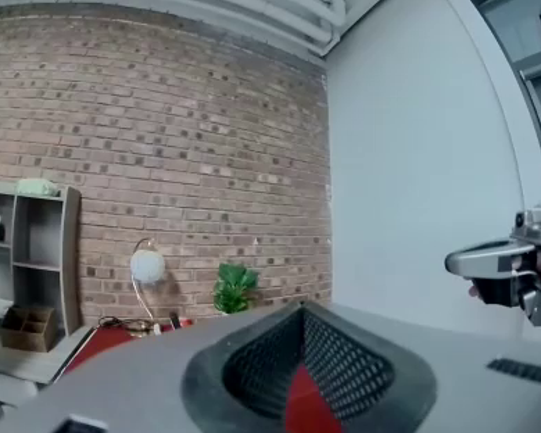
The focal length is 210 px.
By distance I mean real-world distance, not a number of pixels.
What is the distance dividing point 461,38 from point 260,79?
1.221 meters

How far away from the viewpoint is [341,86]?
4.384 feet

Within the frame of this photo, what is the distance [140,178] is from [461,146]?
1494 mm

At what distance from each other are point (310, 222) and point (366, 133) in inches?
26.45

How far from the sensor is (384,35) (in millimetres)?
972

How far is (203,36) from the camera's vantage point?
3.553ft

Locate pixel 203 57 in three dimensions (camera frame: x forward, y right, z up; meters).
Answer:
(1.080, -0.448, 0.978)

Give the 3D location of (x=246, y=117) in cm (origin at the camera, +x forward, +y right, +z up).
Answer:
(117.6, -15.6, 59.5)

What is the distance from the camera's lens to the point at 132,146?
921 millimetres

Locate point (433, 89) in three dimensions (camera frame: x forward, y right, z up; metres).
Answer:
(0.748, 0.813, 0.636)

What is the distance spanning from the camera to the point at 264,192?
119.3 cm

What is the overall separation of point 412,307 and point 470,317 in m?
0.279

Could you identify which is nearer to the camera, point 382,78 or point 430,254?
point 430,254

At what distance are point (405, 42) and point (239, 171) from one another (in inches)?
50.94

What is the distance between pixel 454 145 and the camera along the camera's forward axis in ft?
2.258

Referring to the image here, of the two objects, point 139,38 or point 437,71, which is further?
point 139,38

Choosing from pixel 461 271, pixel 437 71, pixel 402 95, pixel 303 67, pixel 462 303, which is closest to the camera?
pixel 461 271

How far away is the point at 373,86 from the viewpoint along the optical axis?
108.5 cm

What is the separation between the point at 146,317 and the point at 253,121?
1201mm

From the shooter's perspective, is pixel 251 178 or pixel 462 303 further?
pixel 251 178

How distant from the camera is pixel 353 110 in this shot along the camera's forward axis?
4.066ft

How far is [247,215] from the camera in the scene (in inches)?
45.08

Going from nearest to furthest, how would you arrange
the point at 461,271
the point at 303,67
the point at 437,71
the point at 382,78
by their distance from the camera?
the point at 461,271
the point at 437,71
the point at 382,78
the point at 303,67
